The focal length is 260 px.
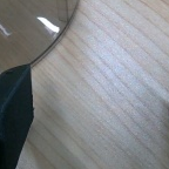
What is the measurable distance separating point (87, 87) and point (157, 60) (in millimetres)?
36

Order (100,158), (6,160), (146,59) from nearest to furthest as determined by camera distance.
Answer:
(6,160) → (100,158) → (146,59)

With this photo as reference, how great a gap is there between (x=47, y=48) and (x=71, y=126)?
43 millimetres

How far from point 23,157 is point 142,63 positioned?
0.068 meters

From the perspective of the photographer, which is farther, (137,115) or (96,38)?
(96,38)

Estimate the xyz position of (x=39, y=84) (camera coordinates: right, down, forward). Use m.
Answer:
(-0.021, 0.000, 0.119)

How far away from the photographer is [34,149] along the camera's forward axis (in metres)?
0.105

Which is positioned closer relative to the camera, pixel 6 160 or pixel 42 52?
pixel 6 160

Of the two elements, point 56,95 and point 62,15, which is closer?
point 56,95

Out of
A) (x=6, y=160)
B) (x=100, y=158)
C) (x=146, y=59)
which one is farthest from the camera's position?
(x=146, y=59)

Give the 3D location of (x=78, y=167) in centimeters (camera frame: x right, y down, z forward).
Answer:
(-0.3, 3.2, 10.1)

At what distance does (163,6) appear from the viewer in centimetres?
13.8

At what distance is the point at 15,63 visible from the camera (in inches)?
4.58

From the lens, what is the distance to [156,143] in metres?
0.104

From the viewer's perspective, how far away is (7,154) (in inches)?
2.82

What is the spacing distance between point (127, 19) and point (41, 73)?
54 millimetres

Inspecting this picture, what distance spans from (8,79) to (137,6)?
0.088 meters

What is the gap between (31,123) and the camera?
0.351 ft

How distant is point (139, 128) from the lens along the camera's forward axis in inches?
4.22

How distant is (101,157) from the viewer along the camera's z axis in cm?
10.2

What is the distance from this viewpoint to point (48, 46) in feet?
0.422

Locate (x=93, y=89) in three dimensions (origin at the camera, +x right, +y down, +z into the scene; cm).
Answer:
(0.4, 0.2, 11.6)
